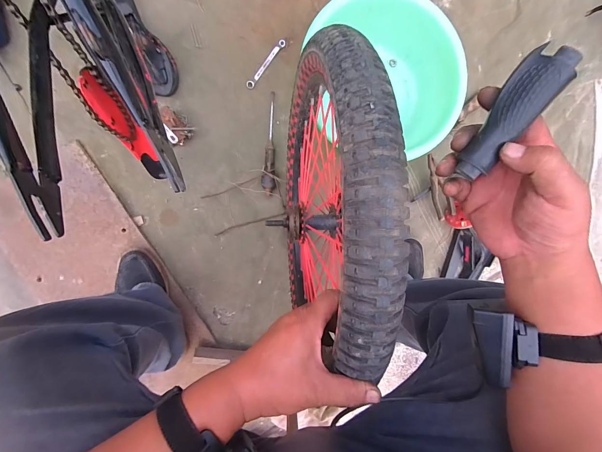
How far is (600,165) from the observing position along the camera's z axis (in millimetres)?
818

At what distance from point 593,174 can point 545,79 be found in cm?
90.1

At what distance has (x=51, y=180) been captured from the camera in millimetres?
288

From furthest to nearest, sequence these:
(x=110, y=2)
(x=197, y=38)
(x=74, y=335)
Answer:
(x=197, y=38)
(x=110, y=2)
(x=74, y=335)

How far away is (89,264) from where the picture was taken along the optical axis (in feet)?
2.103

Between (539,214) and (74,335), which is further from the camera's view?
(74,335)

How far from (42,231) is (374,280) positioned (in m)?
0.281

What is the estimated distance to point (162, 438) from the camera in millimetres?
216

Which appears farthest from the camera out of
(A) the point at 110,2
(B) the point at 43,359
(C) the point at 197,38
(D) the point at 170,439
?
(C) the point at 197,38

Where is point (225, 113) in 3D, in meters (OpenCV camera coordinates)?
(-0.174, -0.259, 0.678)

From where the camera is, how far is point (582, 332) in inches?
8.81

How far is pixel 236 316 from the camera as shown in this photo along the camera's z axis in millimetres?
706

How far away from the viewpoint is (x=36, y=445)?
0.217 meters

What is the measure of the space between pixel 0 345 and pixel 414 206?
2.478 feet

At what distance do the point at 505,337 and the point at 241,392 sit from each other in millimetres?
226

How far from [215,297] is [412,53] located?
0.740 m

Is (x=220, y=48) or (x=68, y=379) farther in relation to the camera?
(x=220, y=48)

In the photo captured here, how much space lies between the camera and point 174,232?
26.63 inches

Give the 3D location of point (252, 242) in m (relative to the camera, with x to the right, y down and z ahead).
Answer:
(-0.116, 0.040, 0.693)

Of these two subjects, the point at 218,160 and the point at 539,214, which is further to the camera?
the point at 218,160

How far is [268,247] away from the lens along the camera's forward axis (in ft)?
2.279

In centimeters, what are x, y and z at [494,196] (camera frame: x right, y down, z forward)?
(18.3, -2.7, 27.1)

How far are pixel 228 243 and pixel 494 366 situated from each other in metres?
0.569
